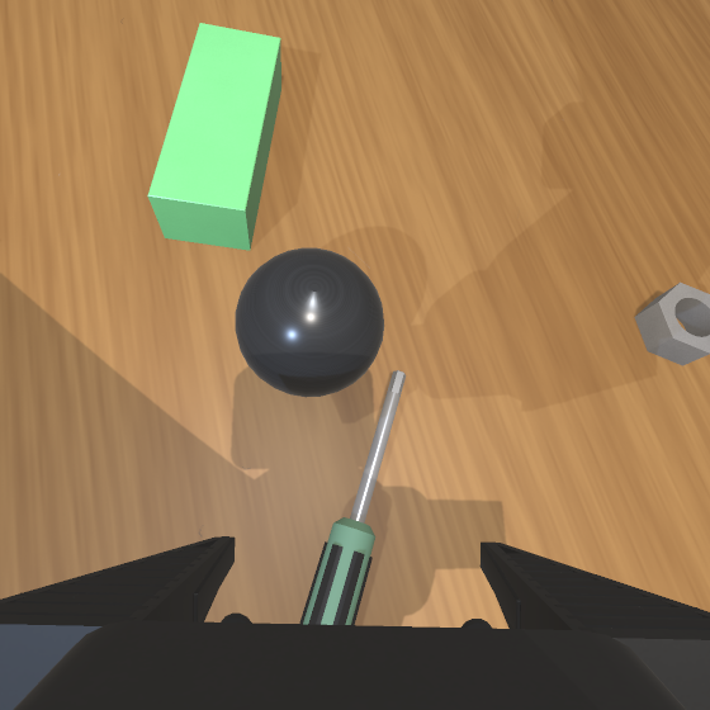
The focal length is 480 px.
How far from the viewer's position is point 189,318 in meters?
0.208

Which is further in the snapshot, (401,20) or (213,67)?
(401,20)

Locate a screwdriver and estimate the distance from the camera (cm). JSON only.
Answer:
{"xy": [351, 536], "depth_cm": 17.0}

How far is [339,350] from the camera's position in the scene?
16.1 cm

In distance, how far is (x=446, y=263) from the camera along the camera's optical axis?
0.237 meters

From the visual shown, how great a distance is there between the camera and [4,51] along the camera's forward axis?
24.6 centimetres

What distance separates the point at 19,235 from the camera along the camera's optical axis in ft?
0.694

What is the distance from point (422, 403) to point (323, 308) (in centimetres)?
7.5

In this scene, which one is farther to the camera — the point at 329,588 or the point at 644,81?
the point at 644,81

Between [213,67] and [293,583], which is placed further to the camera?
[213,67]

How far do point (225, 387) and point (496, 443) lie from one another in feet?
0.389

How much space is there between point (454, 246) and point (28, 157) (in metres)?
0.209

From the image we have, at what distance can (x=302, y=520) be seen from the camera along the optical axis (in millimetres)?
185

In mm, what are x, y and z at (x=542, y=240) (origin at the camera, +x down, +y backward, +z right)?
(-60, -250, 98)

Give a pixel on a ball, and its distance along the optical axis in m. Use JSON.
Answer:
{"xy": [309, 322], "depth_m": 0.156}

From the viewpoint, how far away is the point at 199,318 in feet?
0.686

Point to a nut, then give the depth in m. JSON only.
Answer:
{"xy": [667, 330], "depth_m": 0.221}

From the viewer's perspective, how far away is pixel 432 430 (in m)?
0.205

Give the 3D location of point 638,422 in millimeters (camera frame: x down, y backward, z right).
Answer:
(31, -220, 130)

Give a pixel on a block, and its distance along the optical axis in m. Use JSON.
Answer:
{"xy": [218, 138], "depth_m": 0.207}

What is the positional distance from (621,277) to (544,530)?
138mm
